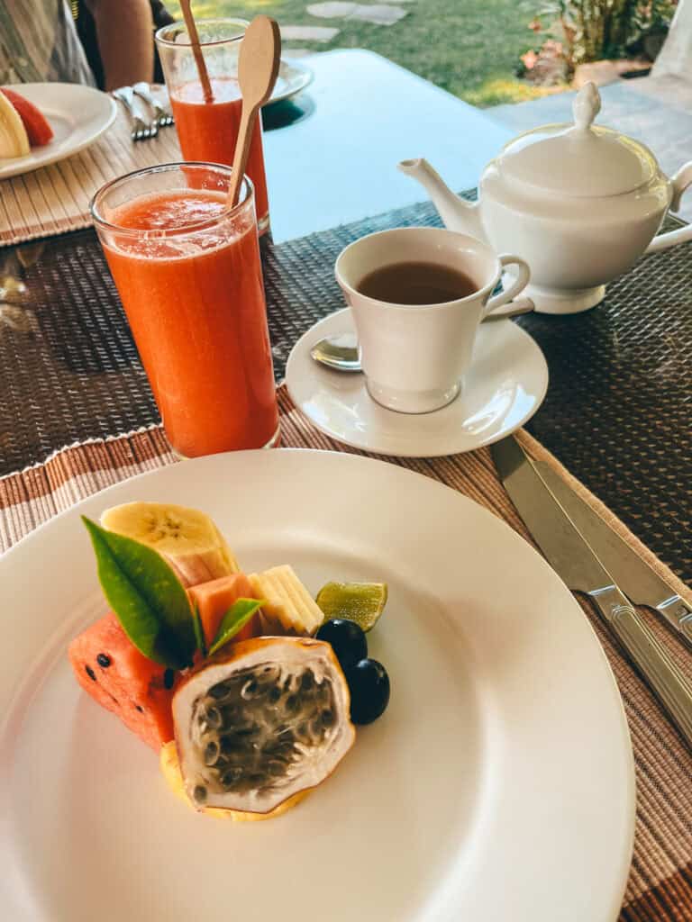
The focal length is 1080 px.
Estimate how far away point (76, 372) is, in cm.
60.3
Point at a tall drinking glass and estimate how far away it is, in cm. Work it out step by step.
Location: (194, 302)
Opposite edges: (158, 166), (232, 448)
Size in pixels = sqrt((232 - 158)^2 + (448 - 166)^2) = 292 px
Physical size: about 13.8 cm
Distance from the camera = focal length * physical size / size in pixels = 1080 * 13.8 / 292 = 51.0 cm
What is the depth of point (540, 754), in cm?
41.2
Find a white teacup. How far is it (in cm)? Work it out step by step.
Location: (425, 331)
Opposite edges: (394, 409), (446, 231)
Size in pixels = sqrt((446 - 394)^2 + (409 - 231)^2) = 185 px
Physical size: about 9.2 cm
Distance from the camera = focal length * physical size / size in pixels = 1080 * 9.2 / 185 = 53.7 cm
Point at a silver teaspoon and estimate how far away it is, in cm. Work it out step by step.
Location: (349, 344)
Opposite edges: (312, 357), (532, 305)
Size in pixels = sqrt((532 - 312)^2 + (357 - 305)^2) = 226 px
Physical size: about 12.1 cm
Distance from the camera = focal length * physical size / size in pixels = 1080 * 12.1 / 226 = 57.8 cm
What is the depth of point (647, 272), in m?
0.666
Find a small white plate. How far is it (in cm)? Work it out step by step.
Location: (423, 433)
Opposite edges: (294, 400), (546, 389)
Size in pixels = sqrt((546 - 294)^2 + (400 - 389)^2) = 252 px
Physical size: about 13.0 cm
Distance from the camera = focal length * physical size / size in pixels = 1080 * 13.0 / 252 = 55.7 cm
